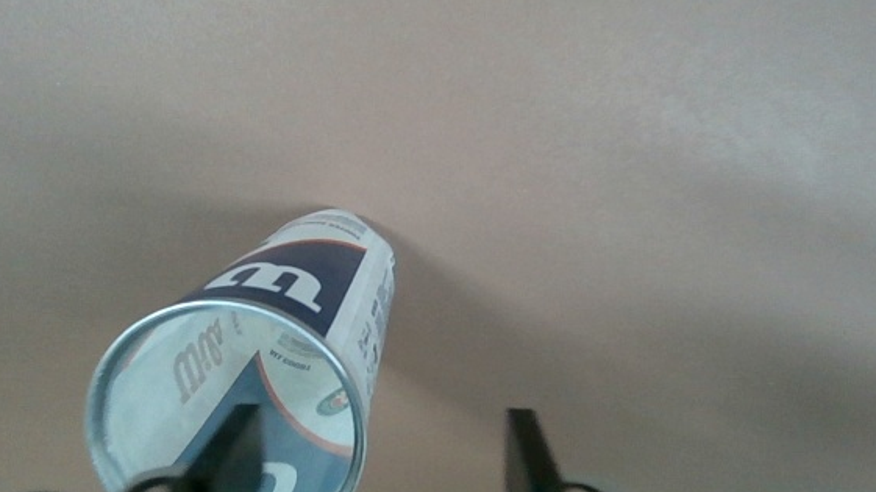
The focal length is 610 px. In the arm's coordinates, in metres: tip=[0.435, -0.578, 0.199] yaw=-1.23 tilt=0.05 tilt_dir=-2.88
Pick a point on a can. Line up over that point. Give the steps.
Can: pixel (192, 350)
Spot straight below the gripper: (406, 286)
Offset right in the image ≈ -0.075 m
Offset up in the image ≈ 0.010 m, ignoring height (the point only appears below the landing spot because of the viewpoint)
Image right, in the arm's axes = (cos(yaw), sin(yaw)) = (cos(-1.23), sin(-1.23)) = (0.334, -0.942)
Image up, in the arm's axes = (-sin(yaw), cos(yaw)) = (0.942, 0.334)
Move = offset right × image right + offset up × image up = -0.075 × (0.334, -0.942) + 0.010 × (0.942, 0.334) = (-0.016, 0.074) m
Goal = tip + move = (0.435, -0.578) + (-0.016, 0.074) = (0.419, -0.504) m
Length of the move = √((-0.016)² + 0.074²) = 0.076 m
Lined up before moving (within 0.02 m)? 0.076 ≥ 0.02, so no
